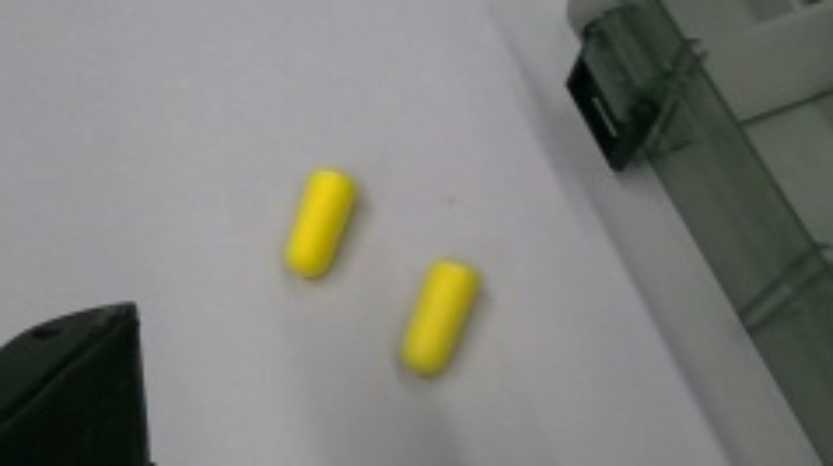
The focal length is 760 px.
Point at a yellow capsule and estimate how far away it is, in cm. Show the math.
Pixel: (449, 289)
Edges: (417, 373), (458, 265)
Apparent span = √((458 − 417)² + (373 − 265)²) = 116 px
Physical span ≈ 2.5 cm
Distance from the camera = focal length × physical span ÷ apparent span = 760 × 2.5 ÷ 116 = 16.4 cm
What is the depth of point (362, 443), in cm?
16.7
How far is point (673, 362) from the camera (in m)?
0.17
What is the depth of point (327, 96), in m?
0.20
